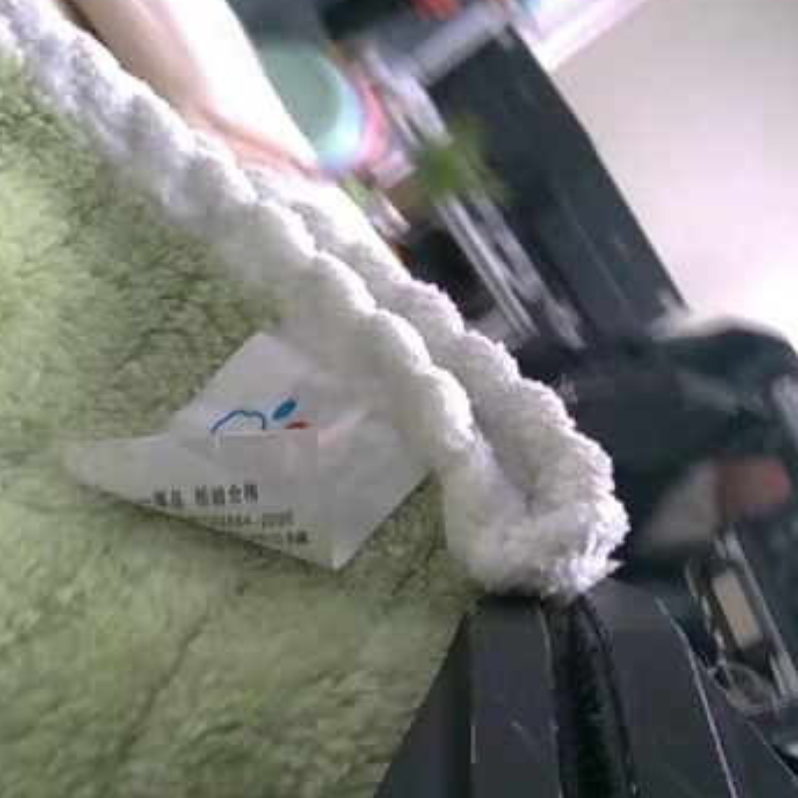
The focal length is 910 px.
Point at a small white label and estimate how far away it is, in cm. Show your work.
Pixel: (247, 479)
Edge pixels: (195, 523), (331, 374)
Apparent size = √((331 − 195)² + (523 − 374)²) = 202 px
Physical size ≈ 2.4 cm
Distance from the camera = focal length × physical size / apparent size = 910 × 2.4 / 202 = 10.8 cm
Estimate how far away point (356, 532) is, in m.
0.10
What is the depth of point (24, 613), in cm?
9.5
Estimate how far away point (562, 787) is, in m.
0.07
